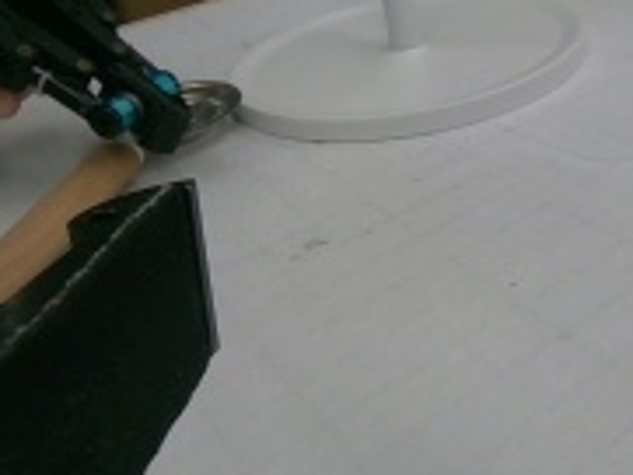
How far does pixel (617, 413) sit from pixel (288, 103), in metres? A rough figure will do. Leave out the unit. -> 0.25
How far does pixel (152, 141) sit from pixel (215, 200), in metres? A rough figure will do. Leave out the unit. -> 0.04
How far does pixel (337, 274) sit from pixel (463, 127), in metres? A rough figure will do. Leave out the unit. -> 0.12
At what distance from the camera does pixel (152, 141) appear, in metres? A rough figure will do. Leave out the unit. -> 0.36
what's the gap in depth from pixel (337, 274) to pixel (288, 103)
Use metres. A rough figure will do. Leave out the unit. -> 0.12
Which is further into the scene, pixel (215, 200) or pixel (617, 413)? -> pixel (215, 200)
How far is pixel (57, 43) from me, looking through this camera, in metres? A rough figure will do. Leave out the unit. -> 0.35
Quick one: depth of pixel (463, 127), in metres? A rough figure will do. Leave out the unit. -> 0.35
